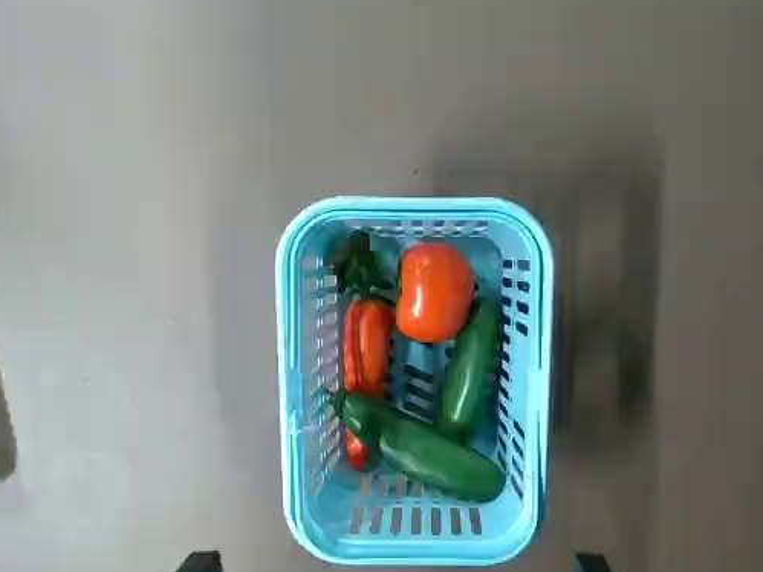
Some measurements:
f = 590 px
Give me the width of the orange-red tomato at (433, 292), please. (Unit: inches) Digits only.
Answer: 2.6
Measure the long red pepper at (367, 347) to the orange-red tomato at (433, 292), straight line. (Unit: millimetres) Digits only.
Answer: 86
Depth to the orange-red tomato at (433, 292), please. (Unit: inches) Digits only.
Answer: 19.7
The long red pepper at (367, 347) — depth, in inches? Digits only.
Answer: 21.3
